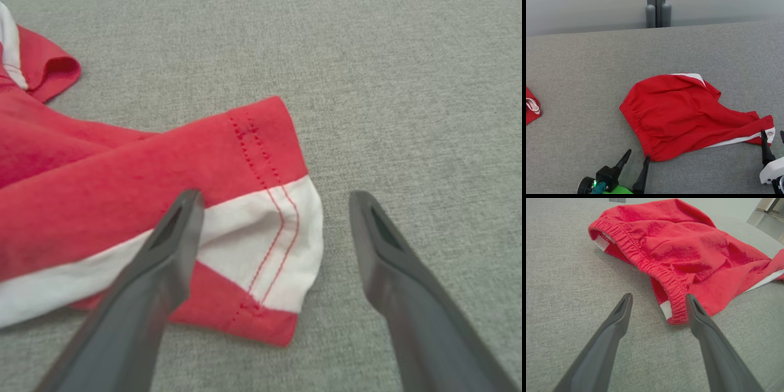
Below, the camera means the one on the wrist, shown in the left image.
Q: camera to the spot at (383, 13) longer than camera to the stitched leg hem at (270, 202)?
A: yes
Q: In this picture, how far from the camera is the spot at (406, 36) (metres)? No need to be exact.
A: 0.20 m or so.
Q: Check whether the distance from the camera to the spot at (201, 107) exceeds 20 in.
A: no
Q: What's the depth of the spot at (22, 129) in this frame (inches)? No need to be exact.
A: 5 in.
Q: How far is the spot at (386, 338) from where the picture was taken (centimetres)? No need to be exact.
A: The camera is 11 cm from the spot at (386, 338).
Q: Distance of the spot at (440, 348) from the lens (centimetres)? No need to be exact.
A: Estimated at 6 cm.
